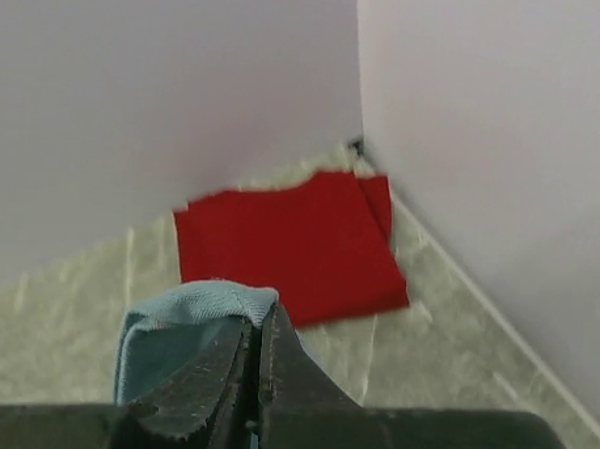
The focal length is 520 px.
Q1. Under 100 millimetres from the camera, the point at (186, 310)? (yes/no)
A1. No.

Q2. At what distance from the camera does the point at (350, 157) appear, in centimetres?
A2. That's 74.7 centimetres.

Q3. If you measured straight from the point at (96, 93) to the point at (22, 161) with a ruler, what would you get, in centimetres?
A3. That's roughly 11.6 centimetres.

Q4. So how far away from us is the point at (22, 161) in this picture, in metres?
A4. 0.571 metres or so.

